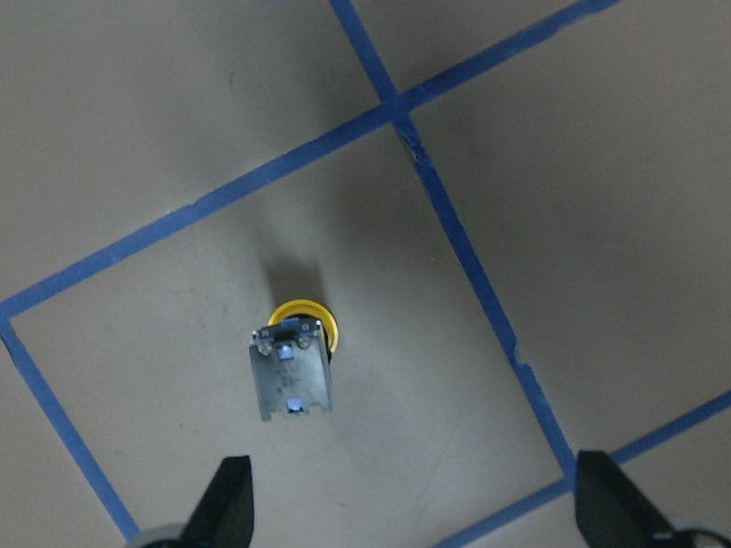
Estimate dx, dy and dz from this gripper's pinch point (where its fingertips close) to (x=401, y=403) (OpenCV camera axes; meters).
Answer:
(0.006, 0.015, 0.143)

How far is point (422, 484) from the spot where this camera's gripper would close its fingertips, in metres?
0.164

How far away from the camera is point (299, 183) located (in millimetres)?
283

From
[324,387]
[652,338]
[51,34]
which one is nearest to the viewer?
[324,387]

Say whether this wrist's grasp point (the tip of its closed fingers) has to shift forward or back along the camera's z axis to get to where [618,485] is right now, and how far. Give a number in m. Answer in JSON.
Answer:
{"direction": "back", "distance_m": 0.036}

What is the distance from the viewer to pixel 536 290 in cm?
29.9

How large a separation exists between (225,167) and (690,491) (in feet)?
1.096

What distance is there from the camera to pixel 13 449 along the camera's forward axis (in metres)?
0.292

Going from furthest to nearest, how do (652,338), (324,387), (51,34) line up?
(652,338), (51,34), (324,387)

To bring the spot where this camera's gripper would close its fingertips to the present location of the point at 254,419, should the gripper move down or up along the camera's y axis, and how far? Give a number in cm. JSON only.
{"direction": "down", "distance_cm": 2.3}

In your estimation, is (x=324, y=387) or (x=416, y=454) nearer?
(x=324, y=387)

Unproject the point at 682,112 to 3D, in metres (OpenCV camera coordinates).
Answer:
(0.173, -0.090, 0.291)

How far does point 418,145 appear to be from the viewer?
28.5 cm

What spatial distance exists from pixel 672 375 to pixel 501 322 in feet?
0.356

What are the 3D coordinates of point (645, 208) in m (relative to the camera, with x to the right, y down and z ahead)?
(0.156, -0.038, 0.297)

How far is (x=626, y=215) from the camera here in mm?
297

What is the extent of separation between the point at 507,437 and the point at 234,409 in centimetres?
15.8

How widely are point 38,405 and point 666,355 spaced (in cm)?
35.7

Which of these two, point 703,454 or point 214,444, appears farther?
point 703,454

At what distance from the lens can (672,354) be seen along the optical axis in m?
0.310

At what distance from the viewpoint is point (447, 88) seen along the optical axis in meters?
0.282

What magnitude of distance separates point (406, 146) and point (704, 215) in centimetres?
17.5

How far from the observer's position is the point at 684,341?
309 mm

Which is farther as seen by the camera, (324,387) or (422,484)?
(422,484)

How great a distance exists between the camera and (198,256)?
0.285 m

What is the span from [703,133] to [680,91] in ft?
0.087

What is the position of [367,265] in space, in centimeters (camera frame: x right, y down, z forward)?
(-0.1, -0.6, 29.1)
